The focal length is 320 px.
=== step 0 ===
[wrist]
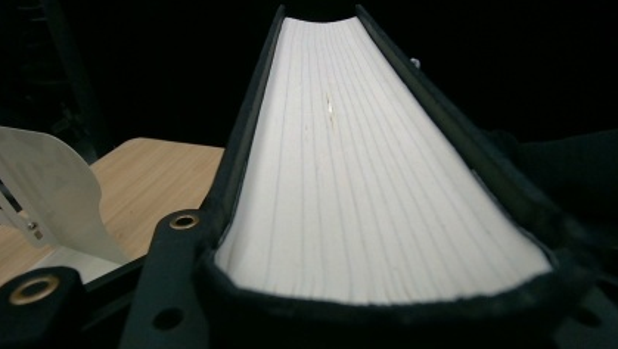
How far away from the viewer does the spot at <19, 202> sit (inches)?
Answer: 13.8 in
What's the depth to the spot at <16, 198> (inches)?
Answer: 13.6 in
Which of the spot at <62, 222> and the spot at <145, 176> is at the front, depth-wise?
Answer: The spot at <62, 222>
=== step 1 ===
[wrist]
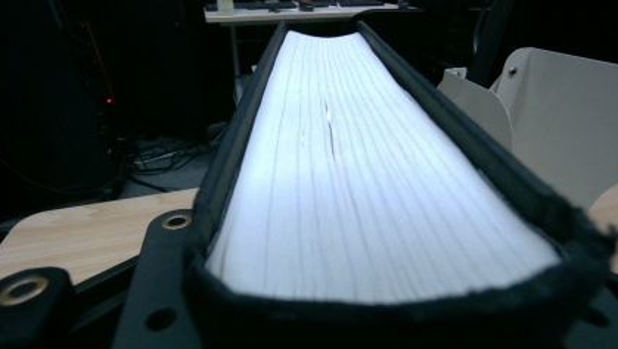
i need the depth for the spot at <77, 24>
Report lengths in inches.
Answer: 59.3 in
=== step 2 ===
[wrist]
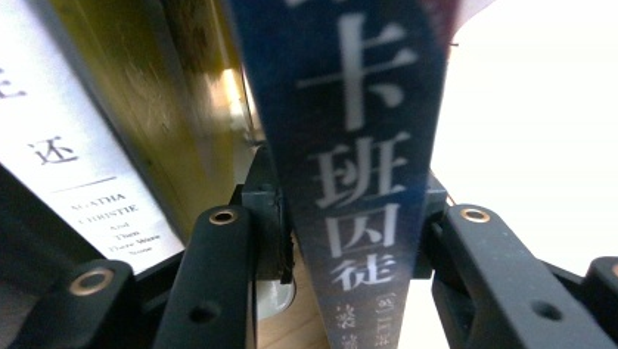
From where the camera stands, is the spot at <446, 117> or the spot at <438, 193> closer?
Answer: The spot at <438, 193>
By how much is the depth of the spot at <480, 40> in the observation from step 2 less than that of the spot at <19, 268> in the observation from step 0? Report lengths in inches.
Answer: 4.4 in
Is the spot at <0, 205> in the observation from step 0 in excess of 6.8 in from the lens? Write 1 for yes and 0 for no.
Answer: 1
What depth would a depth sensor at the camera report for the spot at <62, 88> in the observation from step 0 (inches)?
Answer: 62.5 in
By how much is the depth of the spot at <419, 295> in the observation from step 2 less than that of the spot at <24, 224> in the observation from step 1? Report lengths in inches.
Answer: 8.6 in
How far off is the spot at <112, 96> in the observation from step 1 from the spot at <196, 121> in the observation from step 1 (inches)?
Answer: 19.9 in
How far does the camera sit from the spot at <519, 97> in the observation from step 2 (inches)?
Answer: 8.3 in
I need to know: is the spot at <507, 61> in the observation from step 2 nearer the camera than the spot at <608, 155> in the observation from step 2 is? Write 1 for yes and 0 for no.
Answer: 0
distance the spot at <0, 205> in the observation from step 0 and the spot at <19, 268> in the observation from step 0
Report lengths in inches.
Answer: 3.4 in
